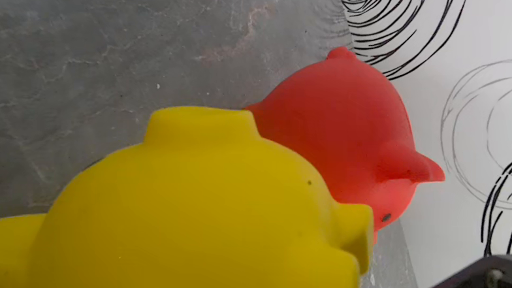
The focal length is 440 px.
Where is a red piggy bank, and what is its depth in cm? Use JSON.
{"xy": [335, 112], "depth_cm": 26.4}
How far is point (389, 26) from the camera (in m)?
0.693
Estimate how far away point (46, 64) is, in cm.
17.7
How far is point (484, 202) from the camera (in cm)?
65.3
